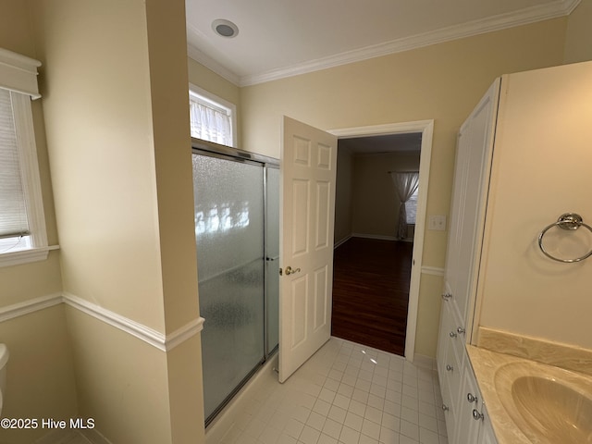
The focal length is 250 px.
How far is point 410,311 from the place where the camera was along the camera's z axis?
6.70 ft

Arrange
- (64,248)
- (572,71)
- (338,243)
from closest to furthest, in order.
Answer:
(572,71) < (64,248) < (338,243)

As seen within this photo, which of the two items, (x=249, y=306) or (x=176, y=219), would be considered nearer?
(x=176, y=219)

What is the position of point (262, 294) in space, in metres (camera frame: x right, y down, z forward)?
(-0.27, 0.58, 1.98)

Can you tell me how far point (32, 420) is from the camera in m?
1.30

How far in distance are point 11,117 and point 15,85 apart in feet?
0.50

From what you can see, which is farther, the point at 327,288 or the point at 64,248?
the point at 327,288

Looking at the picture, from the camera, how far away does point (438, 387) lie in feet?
6.00

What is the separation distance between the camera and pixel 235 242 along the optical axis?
1.64 meters

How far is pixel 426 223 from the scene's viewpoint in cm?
191

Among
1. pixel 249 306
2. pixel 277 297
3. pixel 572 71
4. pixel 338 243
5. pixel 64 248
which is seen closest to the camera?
pixel 572 71

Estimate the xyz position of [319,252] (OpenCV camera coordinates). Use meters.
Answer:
(0.20, 0.26, 2.09)

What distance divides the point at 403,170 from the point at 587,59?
18.0 feet

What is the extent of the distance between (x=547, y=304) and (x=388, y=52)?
6.10ft

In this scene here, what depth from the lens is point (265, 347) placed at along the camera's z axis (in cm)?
203

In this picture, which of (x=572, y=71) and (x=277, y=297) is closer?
(x=572, y=71)

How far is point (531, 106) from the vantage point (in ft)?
2.99

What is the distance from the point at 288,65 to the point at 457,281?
212cm

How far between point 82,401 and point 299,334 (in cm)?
138

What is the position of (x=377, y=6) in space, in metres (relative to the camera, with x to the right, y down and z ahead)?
(0.48, -1.27, 1.45)

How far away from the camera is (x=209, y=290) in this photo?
146 cm

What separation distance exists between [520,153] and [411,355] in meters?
1.80

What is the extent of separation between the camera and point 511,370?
3.09 feet
